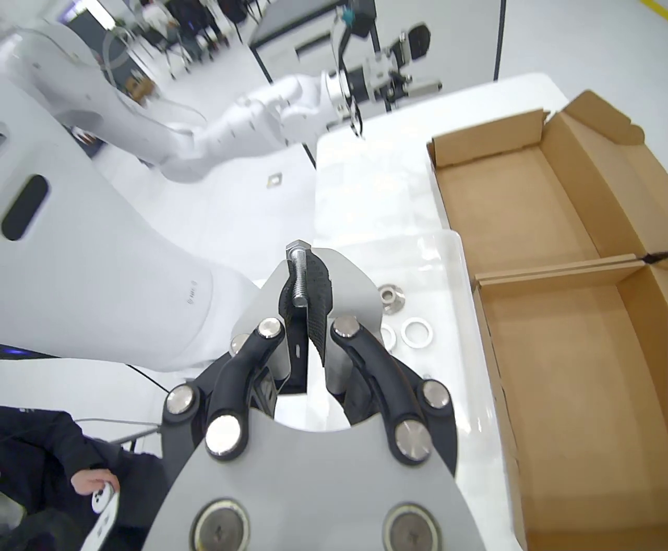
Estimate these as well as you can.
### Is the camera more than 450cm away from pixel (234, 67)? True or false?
False.

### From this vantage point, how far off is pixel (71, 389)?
1.699m.

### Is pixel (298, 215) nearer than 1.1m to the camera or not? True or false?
False.

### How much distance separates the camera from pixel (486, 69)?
0.742m.

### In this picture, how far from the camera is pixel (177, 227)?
2.034m.

